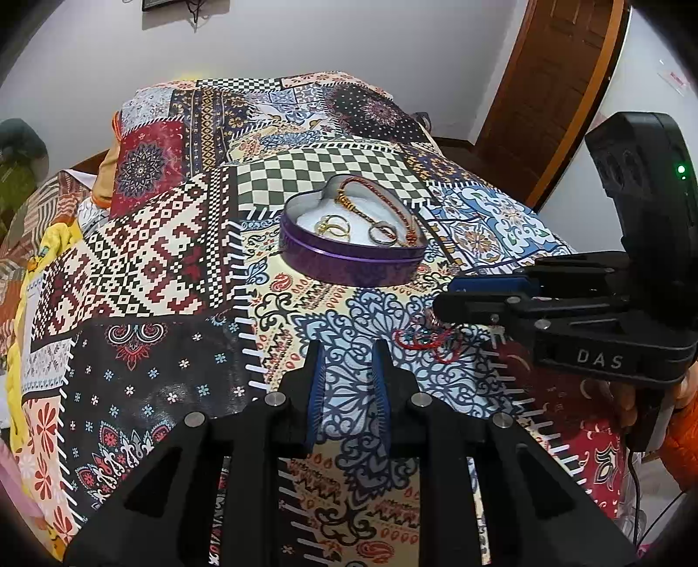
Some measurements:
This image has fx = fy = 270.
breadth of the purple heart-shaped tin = 10.0 centimeters.
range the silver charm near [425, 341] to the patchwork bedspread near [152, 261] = 20.5 centimeters.
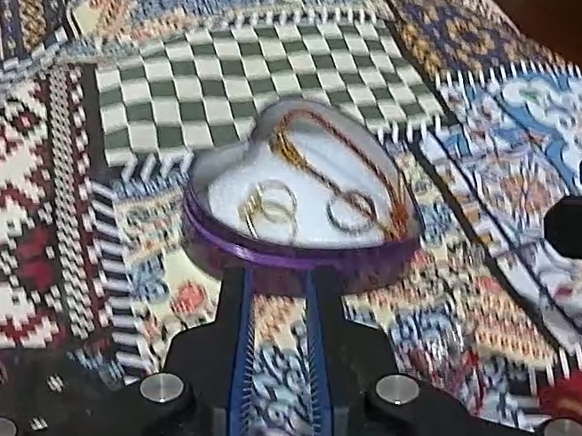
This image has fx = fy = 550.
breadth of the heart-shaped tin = 9.9 centimeters.
